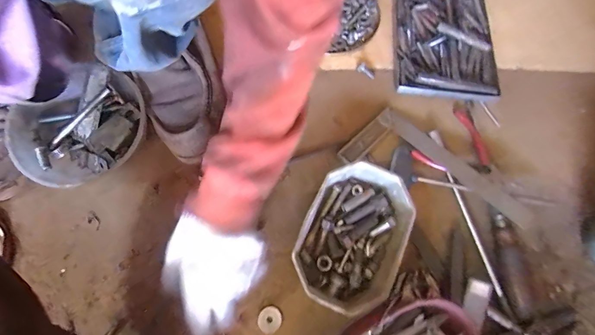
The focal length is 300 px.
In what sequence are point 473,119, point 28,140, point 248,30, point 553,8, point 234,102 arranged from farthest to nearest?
1. point 553,8
2. point 473,119
3. point 28,140
4. point 234,102
5. point 248,30

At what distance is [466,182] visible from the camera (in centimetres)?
42.8

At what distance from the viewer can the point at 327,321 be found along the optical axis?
386mm

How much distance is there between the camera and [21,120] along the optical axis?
389 mm

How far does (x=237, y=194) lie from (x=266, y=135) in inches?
2.64

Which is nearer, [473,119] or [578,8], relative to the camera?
[473,119]

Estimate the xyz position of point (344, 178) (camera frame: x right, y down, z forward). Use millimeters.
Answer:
(69, 16, 432)

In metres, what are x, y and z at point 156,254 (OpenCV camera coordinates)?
(-0.200, 0.123, 0.418)

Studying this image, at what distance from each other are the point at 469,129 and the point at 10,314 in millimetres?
579

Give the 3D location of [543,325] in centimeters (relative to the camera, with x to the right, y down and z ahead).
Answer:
(32.3, 20.8, 38.9)

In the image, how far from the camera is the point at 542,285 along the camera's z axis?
0.411 m

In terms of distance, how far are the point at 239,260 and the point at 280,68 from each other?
0.196 meters

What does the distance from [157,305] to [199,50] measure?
36.4cm

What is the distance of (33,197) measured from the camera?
0.418 meters

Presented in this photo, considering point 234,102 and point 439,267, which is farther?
point 439,267

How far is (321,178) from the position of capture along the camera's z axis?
44.4 centimetres

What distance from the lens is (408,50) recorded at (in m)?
0.502

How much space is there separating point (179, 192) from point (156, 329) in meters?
0.182

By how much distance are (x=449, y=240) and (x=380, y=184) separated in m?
0.127

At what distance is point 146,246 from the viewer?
41.9 centimetres

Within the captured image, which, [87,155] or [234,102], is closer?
[234,102]

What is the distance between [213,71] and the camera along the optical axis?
0.441 m

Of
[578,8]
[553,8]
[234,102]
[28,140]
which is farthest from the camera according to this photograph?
[553,8]
